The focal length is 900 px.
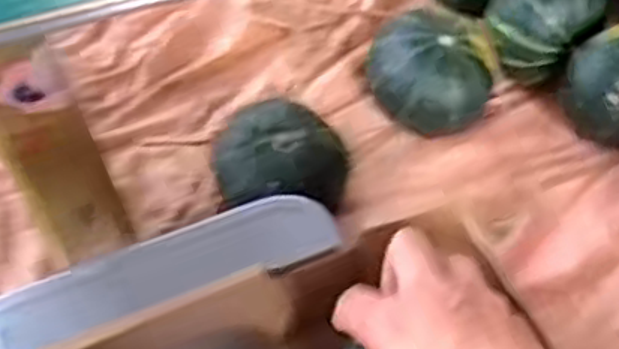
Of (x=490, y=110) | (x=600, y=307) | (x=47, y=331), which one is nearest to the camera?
(x=47, y=331)

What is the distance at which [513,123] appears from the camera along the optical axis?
68.5 centimetres

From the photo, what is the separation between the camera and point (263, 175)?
624 millimetres

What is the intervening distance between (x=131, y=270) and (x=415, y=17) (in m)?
0.279

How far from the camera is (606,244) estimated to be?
63.2 cm

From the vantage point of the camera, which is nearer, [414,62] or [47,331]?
[47,331]

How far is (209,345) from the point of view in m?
0.504

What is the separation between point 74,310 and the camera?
0.558 metres

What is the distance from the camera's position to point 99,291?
56.6 centimetres

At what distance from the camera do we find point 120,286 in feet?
1.856

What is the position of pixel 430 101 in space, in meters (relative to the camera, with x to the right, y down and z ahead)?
(0.089, -0.053, 0.653)

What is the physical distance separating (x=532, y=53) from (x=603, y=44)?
0.052 m

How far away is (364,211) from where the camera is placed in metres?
0.647

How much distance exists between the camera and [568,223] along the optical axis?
0.645 meters

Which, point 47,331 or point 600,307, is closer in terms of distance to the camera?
point 47,331

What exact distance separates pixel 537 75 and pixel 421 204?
0.460 ft

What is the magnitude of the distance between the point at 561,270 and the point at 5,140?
380 mm

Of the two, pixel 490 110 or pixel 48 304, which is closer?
pixel 48 304

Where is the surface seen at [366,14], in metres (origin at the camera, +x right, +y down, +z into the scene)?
(0.047, -0.128, 0.732)

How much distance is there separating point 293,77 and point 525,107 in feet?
0.604

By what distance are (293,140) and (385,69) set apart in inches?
3.69

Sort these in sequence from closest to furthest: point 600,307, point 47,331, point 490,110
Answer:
point 47,331 → point 600,307 → point 490,110

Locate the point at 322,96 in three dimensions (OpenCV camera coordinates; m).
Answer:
(0.012, -0.061, 0.719)
